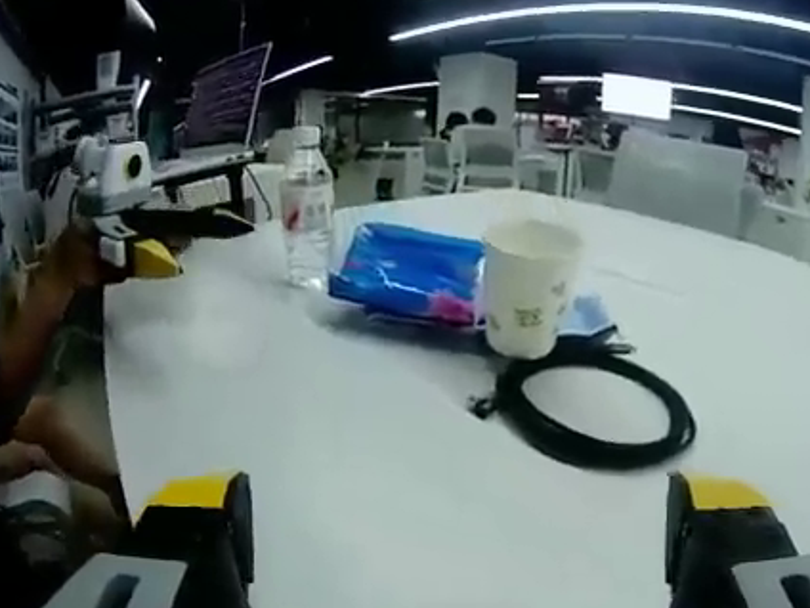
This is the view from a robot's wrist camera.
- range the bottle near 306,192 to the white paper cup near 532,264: 27 centimetres.
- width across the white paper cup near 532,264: 6 centimetres.
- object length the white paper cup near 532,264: 10 centimetres.
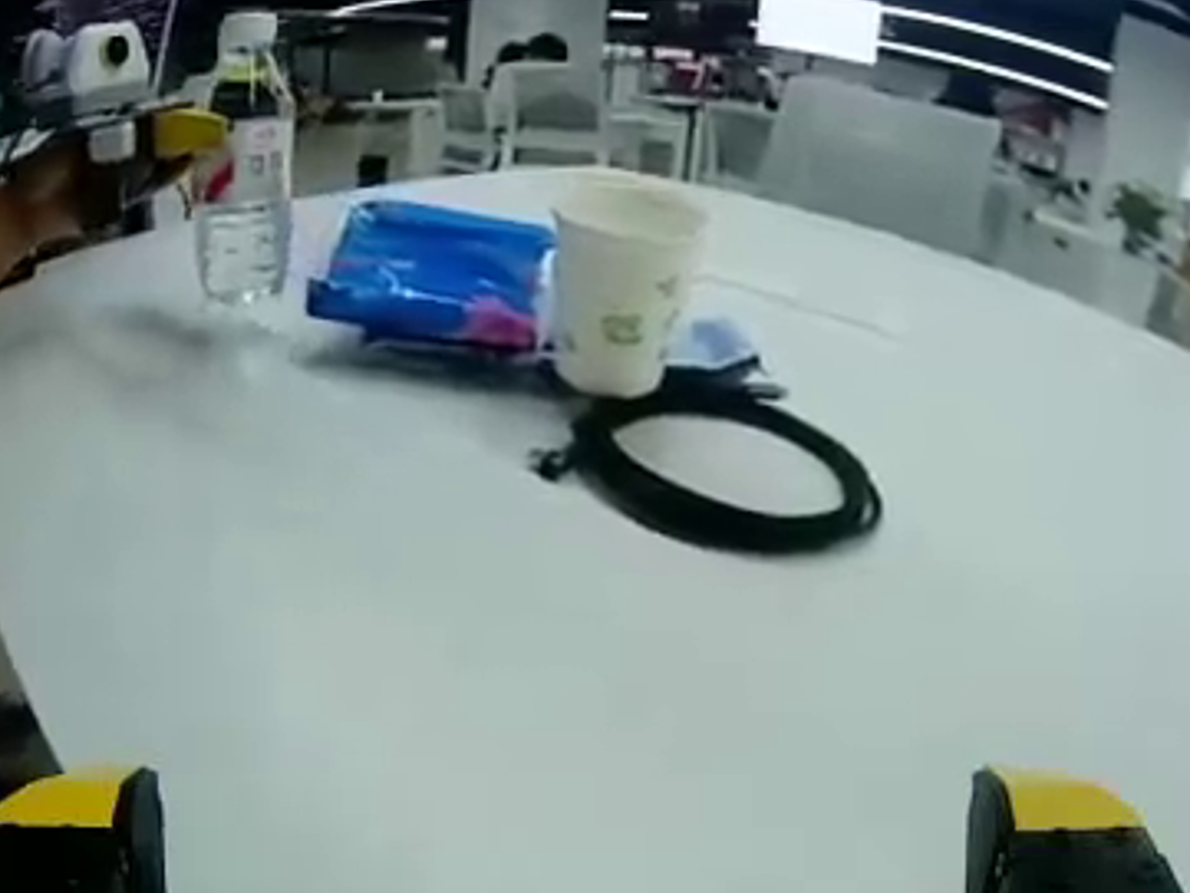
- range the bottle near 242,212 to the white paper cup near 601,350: 23 centimetres.
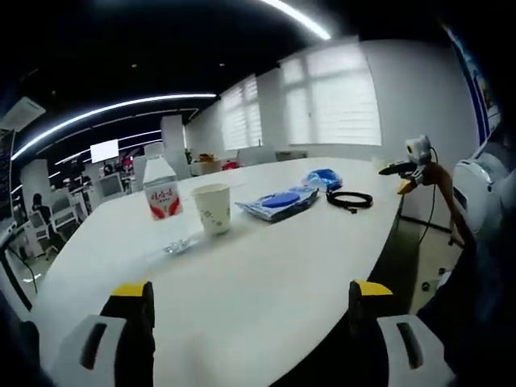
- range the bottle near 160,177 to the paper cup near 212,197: 9 centimetres.
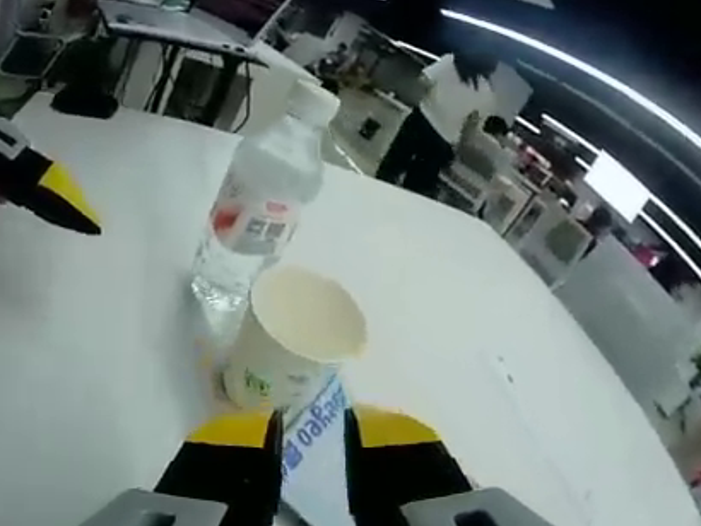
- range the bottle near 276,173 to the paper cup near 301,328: 9 centimetres.
